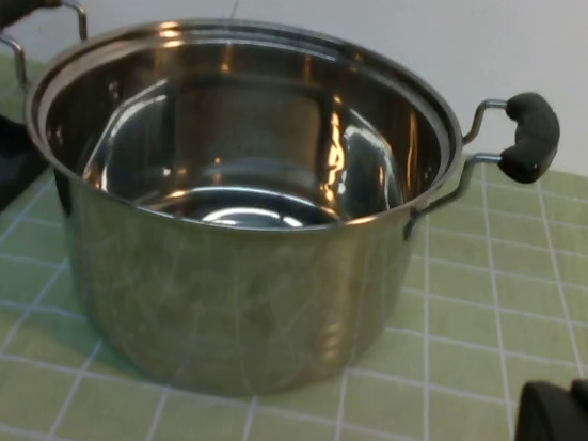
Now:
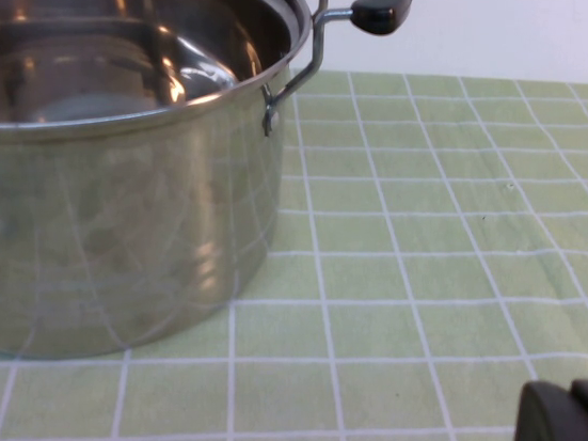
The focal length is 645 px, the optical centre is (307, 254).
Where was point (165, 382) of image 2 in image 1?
[282, 432]
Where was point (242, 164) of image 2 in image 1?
[381, 263]
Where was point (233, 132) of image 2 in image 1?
[379, 240]
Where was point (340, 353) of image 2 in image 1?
[435, 438]
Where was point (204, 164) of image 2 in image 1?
[351, 263]
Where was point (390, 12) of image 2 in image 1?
[534, 167]
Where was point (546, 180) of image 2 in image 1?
out of view
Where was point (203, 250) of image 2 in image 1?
[333, 328]
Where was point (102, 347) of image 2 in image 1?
[236, 390]
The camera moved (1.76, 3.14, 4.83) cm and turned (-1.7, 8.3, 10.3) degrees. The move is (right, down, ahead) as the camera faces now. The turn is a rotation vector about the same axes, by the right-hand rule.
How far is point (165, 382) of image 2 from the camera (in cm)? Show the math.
Match in image 1: (282, 432)
Lens distortion: small
Without the rotation = (282, 432) rotated by (1.7, -8.3, -10.3) degrees = (219, 424)
Shift in x = 219 - 165 = 54 px
Pixels from centre = 219 - 307 = -88 px
Depth = (focal length · move right - pixels from centre · move ahead) / shift = (645 · 1.76 - (-88) · 4.83) / 54 = (1135.2 - (-425.04)) / 54 = 1560.24 / 54 = 28.9 cm
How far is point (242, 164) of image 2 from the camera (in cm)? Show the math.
Match in image 1: (381, 263)
Lens distortion: small
Without the rotation = (381, 263) rotated by (1.7, -8.3, -10.3) degrees = (286, 239)
Shift in y = 239 - 164 = 75 px
Pixels from centre = 239 - 254 = -15 px
Depth = (focal length · move down - pixels from centre · move ahead) / shift = (645 · 3.14 - (-15) · 4.83) / 75 = (2025.3 - (-72.45)) / 75 = 2097.75 / 75 = 28.0 cm
